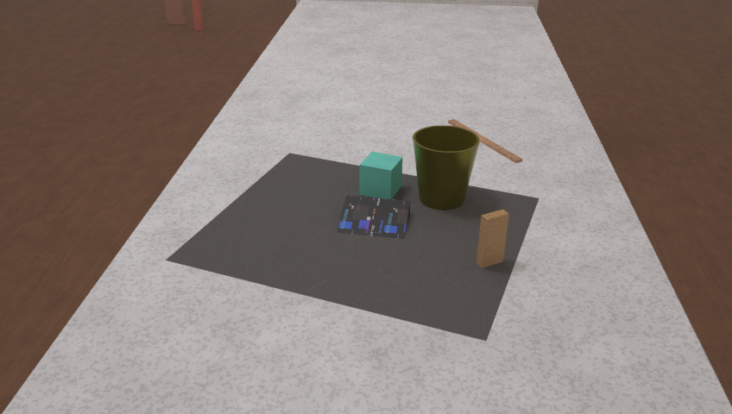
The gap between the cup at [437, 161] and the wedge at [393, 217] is 2.4 centimeters.
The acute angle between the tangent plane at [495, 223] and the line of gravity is 0°.
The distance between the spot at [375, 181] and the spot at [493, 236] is 19.8 centimeters.
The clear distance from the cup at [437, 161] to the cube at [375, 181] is 2.4 centimeters.
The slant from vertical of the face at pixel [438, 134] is 9°.
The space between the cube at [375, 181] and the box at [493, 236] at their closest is 16.7 centimeters.
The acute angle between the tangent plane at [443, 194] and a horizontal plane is 82°.
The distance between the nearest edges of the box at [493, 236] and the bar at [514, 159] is 24.8 centimeters.
